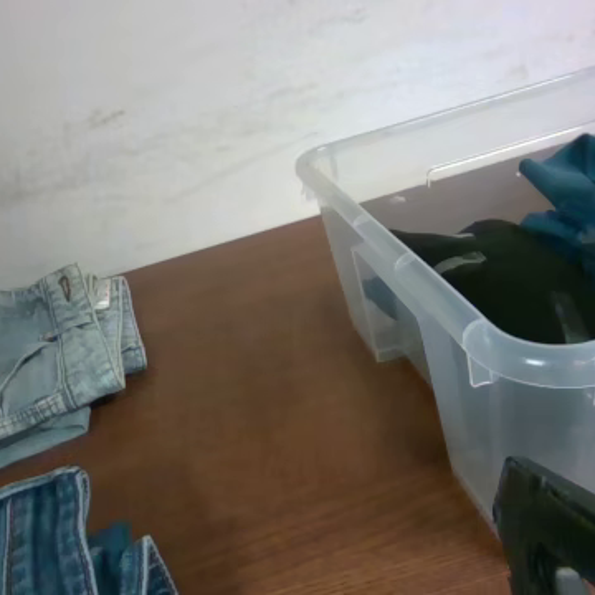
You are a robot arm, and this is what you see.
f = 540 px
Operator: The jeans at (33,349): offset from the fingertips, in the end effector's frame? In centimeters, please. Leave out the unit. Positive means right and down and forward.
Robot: -18.1, 17.5, 33.2
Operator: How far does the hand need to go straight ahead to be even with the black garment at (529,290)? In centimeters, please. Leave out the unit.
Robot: 19.6
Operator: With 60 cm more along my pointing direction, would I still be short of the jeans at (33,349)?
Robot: nope
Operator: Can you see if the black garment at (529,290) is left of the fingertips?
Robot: nope
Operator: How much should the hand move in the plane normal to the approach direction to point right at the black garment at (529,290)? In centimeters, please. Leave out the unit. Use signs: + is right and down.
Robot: 16.0, 5.3
